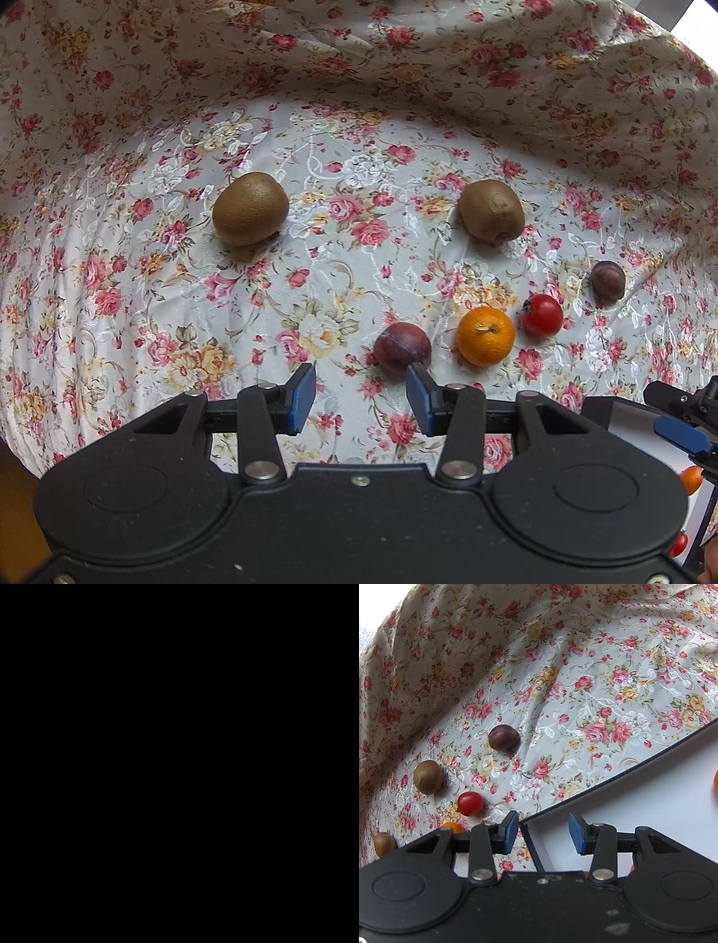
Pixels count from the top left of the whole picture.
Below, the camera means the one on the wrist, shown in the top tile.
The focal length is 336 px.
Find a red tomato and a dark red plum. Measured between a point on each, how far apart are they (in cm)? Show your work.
Red tomato: pixel (542, 316), depth ~ 23.2 cm
Dark red plum: pixel (400, 346), depth ~ 21.1 cm
Gap in the image plane ~ 11.5 cm
Depth gap = 23.2 - 21.1 = 2.1 cm
Straight-line distance = sqrt(gap in the image plane**2 + depth gap**2) = sqrt(11.5**2 + 2.1**2) = 11.7 cm
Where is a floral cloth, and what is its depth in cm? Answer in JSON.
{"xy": [341, 149], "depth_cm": 28.3}
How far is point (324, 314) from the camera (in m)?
0.241
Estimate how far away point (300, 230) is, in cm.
25.8
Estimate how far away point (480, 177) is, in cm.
28.8
